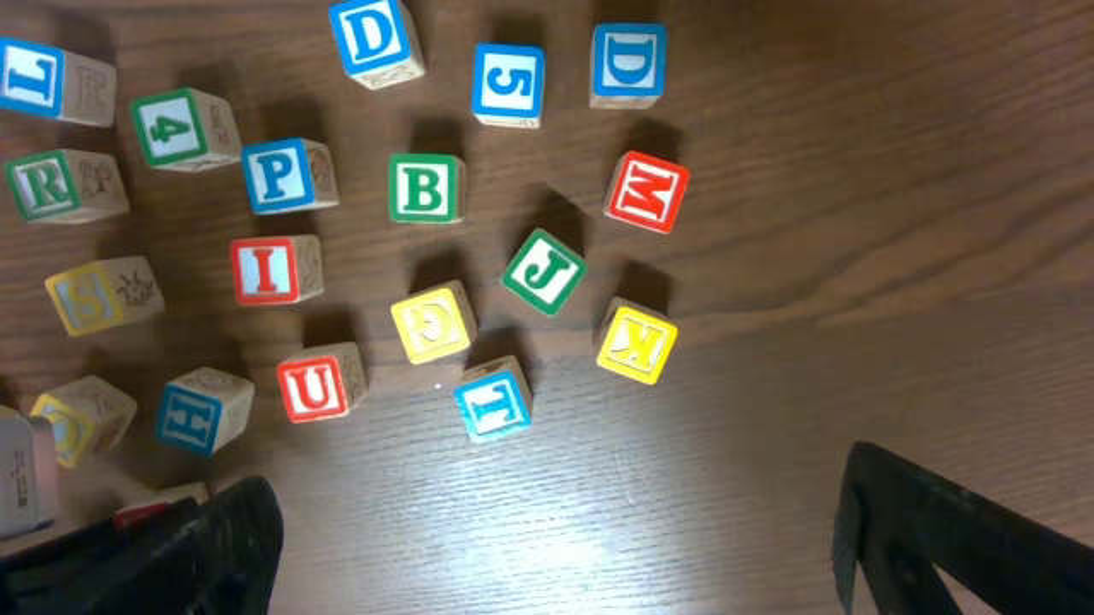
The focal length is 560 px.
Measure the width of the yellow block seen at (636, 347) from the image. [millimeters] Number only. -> 31
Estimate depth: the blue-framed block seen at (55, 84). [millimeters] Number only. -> 246
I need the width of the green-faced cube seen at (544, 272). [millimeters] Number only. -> 30
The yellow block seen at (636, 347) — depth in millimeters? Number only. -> 259
